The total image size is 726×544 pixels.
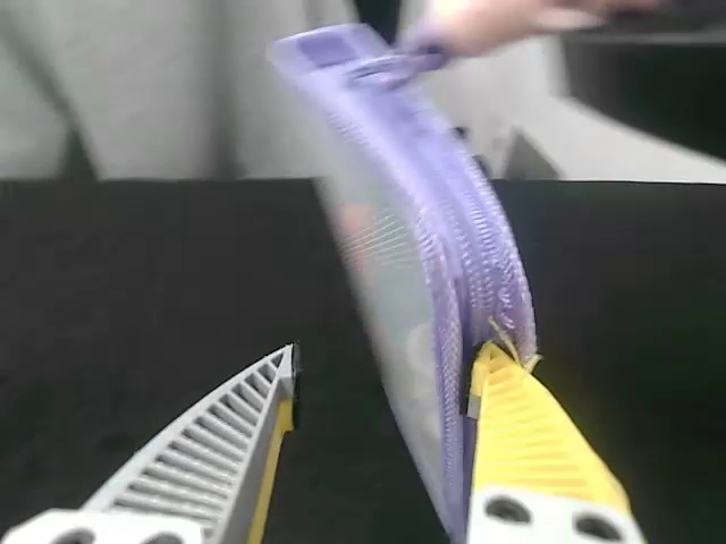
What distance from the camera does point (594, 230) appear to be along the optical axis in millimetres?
467

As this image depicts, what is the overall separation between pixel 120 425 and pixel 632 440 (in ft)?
0.968

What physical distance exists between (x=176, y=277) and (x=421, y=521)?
24.4cm

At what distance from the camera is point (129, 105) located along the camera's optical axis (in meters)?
0.570

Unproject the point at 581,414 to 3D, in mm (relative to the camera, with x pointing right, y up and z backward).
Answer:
(140, -90, -312)

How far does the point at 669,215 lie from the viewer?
1.609 feet

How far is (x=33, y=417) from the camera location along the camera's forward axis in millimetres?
294

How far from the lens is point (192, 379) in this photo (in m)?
0.320

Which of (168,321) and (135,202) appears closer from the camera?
(168,321)

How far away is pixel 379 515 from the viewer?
0.853 feet

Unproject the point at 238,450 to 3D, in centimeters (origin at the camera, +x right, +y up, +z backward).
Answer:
(-2.0, -3.4, -9.4)

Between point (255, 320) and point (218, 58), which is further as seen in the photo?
point (218, 58)

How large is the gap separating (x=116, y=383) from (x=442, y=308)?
0.256m

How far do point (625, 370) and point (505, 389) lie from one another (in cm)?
28.1

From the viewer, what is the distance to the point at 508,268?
127 millimetres

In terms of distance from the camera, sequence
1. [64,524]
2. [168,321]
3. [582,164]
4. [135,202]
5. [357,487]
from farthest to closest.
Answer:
[582,164]
[135,202]
[168,321]
[357,487]
[64,524]

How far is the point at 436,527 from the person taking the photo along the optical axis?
25.6 cm

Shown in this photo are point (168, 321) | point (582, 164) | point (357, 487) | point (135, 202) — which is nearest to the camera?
point (357, 487)

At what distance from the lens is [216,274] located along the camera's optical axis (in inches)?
15.55

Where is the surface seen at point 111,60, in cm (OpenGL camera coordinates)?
(-25.1, 21.6, -54.6)

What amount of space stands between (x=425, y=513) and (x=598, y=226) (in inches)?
12.81

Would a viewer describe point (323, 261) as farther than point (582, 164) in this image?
No

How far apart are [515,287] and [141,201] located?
1.358ft
